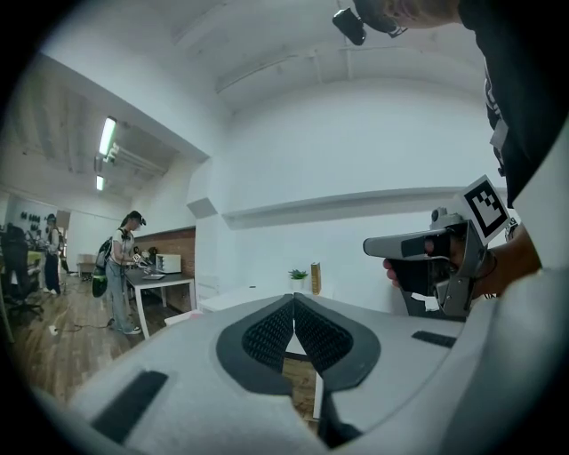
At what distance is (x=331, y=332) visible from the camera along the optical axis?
0.218 feet

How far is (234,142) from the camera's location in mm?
1447

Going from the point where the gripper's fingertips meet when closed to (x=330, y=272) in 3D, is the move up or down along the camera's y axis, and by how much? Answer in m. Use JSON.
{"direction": "down", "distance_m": 0.310}

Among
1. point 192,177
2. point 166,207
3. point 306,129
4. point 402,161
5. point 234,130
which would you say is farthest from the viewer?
point 166,207

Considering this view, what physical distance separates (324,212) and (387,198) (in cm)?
55.2

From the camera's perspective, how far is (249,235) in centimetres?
134.1

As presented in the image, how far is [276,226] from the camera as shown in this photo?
4.111ft

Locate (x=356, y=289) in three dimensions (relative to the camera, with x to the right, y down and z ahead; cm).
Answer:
(54.5, 49.0, 94.5)

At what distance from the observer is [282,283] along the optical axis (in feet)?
3.780

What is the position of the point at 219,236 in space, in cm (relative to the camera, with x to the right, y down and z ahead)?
(-68.9, 9.2, 126.9)

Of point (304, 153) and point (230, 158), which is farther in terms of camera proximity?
point (230, 158)

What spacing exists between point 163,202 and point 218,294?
2.234m

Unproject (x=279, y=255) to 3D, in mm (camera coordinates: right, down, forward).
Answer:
(-70, 253, 1200)

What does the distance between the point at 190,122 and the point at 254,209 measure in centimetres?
117.0

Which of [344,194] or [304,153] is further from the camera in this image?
[304,153]

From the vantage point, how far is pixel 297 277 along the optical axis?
1.034 metres

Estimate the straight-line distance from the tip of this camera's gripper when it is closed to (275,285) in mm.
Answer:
1171

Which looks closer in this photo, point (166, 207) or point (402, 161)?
point (402, 161)

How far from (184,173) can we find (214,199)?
1337mm

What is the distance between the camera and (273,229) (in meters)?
1.258

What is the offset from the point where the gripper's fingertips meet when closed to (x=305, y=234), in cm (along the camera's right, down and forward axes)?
(14.8, 0.2, 104.0)

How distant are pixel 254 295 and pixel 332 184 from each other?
103.5 cm

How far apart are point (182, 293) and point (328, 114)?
9.851 feet

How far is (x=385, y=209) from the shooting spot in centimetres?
95.0

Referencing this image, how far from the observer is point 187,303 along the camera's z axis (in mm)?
1576

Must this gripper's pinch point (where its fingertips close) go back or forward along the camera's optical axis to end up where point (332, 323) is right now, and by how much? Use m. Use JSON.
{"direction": "back", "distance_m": 0.042}

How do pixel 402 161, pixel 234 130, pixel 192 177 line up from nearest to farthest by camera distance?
pixel 402 161
pixel 192 177
pixel 234 130
